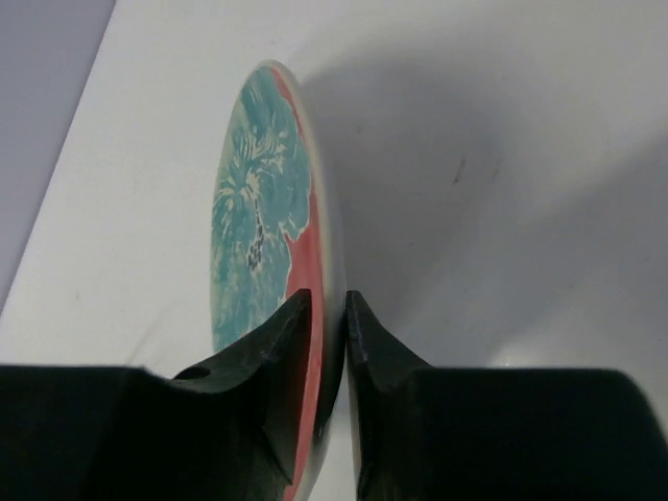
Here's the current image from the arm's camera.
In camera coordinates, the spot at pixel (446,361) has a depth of 8 inches.
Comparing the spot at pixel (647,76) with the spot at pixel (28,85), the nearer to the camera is the spot at pixel (647,76).
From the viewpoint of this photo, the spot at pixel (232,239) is 10 inches away.
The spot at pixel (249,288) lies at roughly 9 inches from the camera.
